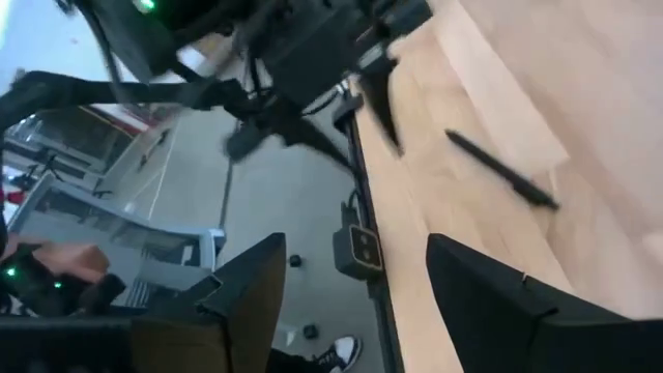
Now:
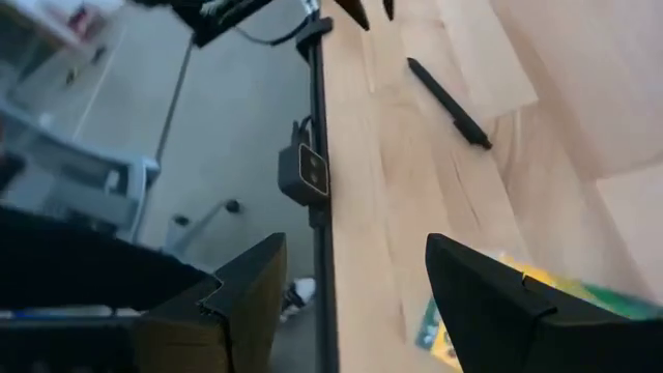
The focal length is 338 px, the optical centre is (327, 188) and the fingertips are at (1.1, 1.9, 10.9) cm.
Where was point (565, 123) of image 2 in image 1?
[601, 179]
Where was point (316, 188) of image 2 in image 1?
[370, 264]
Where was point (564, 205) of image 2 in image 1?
[616, 266]
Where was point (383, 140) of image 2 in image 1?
[428, 209]
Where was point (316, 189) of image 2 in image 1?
[370, 265]
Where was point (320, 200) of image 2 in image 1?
[376, 275]
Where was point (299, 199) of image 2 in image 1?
[357, 276]
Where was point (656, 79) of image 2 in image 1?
out of view
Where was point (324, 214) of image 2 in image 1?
[382, 288]
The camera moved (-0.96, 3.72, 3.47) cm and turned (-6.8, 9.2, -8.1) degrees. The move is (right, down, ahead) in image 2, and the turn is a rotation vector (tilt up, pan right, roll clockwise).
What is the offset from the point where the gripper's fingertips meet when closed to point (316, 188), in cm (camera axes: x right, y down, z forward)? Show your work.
Same point in image 1: (370, 264)
Lens distortion: small
Corrected for the turn = (370, 264) rotated by (6.8, -9.2, 8.1) degrees = (307, 224)
Disparity in y = 224 - 188 = 36 px
Pixels from centre = 224 - 188 = 36 px
Depth = (focal length * move down - pixels from centre * move ahead) / disparity = (338 * 3.72 - 36 * 3.47) / 36 = (1257.36 - 124.92) / 36 = 1132.44 / 36 = 31.5 cm
Right of the camera = (x - centre x) * depth / focal length = (316 - 327) * 31.5 / 338 = -1.0 cm
Down from the camera = (y - centre y) * depth / focal length = (188 - 188) * 31.5 / 338 = 0.0 cm
From the fingertips = (right, down, depth) - fingertips = (-1.0, 0.0, 31.5) - (1.1, 1.9, 10.9) = (-2.1, -1.9, 20.6) cm
Is that point where the fingertips would close? no
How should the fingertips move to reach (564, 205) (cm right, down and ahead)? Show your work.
Same point in image 1: (616, 266)
Lens distortion: small
Corrected for the turn = (616, 266) rotated by (6.8, -9.2, 8.1) degrees = (519, 250)
Disparity in x = 519 - 564 = -45 px
Pixels from centre = 519 - 327 = 192 px
Depth = (focal length * move right - pixels from centre * move ahead) / disparity = (338 * (-0.96) - 192 * 3.47) / (-45) = (-324.48 - 666.24) / (-45) = -990.72 / (-45) = 22.0 cm
Right of the camera ~ 15.6 cm
Down from the camera ~ 1.1 cm
From the fingertips = (right, down, depth) - fingertips = (15.6, 1.1, 22.0) - (1.1, 1.9, 10.9) = (14.5, -0.8, 11.1) cm
Is that point where the fingertips would close? no
